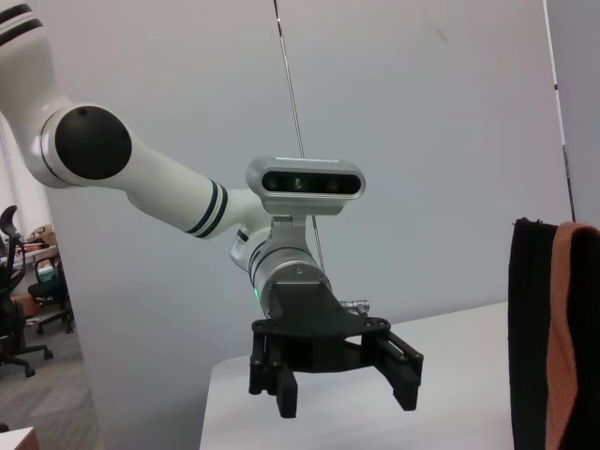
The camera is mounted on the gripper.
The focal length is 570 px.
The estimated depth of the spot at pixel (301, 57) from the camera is 34 inches.
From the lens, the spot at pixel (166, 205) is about 20 inches away.
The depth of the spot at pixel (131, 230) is 34 inches.
